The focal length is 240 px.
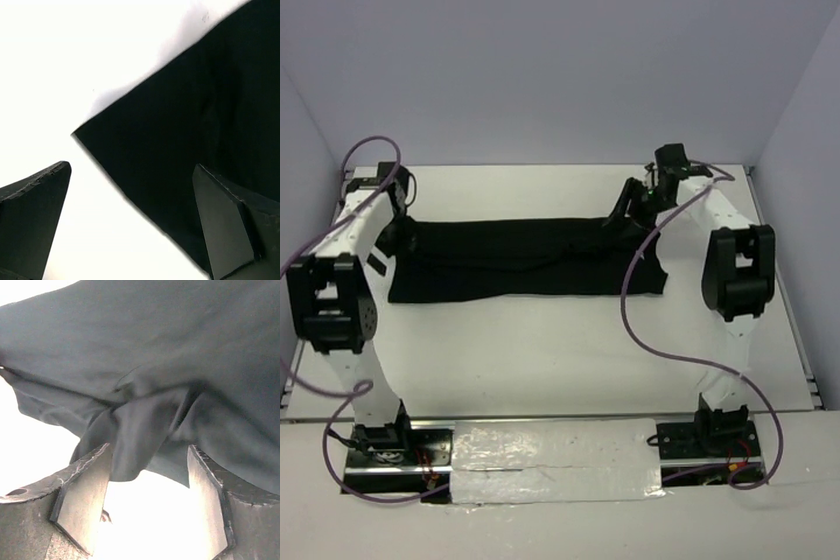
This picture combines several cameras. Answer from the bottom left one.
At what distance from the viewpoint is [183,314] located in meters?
0.17

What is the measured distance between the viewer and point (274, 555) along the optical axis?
0.145ft

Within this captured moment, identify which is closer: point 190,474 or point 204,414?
point 190,474

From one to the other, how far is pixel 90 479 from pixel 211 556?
5.8 centimetres

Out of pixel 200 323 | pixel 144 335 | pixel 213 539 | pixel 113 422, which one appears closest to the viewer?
pixel 213 539

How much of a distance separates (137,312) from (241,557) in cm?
19.2

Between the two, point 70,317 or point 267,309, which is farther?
point 70,317

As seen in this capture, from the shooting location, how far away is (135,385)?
254mm

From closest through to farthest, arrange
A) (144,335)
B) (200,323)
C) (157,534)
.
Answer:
1. (200,323)
2. (144,335)
3. (157,534)

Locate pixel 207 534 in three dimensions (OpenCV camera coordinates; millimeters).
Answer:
(26, 44, 89)

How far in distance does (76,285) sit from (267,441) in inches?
8.82

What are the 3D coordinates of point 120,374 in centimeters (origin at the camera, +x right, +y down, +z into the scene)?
(-2.0, -5.0, 26.1)

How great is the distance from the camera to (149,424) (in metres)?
0.22

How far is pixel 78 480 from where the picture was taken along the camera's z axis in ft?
0.30

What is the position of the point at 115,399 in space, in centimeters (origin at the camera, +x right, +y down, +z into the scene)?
(-2.9, -2.5, 29.6)

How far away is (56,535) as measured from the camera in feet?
0.24

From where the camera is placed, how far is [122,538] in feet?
2.17

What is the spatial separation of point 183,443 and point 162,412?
3.4cm

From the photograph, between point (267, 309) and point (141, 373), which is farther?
point (141, 373)

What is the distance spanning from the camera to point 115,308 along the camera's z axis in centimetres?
21.5

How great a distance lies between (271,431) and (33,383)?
42.4cm

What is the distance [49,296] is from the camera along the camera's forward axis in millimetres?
273
